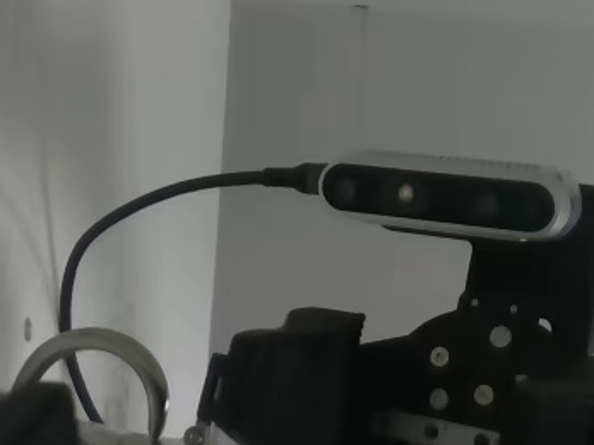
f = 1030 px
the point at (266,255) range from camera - 942 mm.
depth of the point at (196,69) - 830 mm.
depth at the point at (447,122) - 932 mm.
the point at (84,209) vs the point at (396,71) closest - The point at (84,209).
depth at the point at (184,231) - 829 mm.
